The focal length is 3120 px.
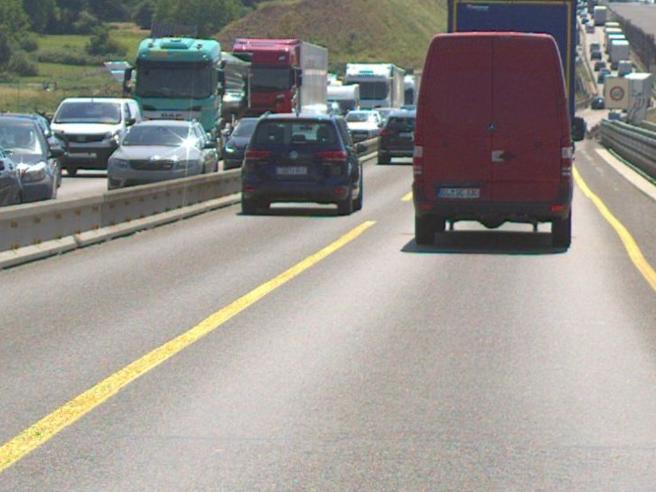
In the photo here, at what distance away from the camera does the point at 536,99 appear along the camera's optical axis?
3727 cm

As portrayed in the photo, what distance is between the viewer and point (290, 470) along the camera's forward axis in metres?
13.7

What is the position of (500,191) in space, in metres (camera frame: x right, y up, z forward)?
(2.07, 0.66, 37.38)

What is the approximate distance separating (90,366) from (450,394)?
247 cm

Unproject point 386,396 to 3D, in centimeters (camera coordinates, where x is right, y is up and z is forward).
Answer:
(32, -83, 1734)

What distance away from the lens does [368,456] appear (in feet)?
47.0

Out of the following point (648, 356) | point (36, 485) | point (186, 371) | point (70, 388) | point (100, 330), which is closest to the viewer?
point (36, 485)

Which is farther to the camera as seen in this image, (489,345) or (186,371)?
(489,345)

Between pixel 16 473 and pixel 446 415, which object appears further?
pixel 446 415

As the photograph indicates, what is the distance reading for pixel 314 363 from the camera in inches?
779

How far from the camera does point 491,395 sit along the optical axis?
17673 mm

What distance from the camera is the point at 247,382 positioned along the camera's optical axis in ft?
59.8

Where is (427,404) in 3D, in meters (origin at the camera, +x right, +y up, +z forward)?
(0.54, -0.85, 16.97)

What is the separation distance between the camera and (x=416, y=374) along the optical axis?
19.1 metres

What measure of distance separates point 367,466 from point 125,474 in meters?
1.13

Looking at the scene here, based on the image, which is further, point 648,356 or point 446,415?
point 648,356

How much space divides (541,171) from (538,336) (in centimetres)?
1497

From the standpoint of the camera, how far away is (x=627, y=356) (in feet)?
68.2

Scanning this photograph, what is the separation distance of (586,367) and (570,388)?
155cm

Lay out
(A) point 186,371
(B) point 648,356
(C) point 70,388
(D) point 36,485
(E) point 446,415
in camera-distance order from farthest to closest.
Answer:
1. (B) point 648,356
2. (A) point 186,371
3. (C) point 70,388
4. (E) point 446,415
5. (D) point 36,485

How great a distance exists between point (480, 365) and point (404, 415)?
3592 mm

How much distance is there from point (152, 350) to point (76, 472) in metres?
7.13

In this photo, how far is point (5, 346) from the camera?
20.4 metres
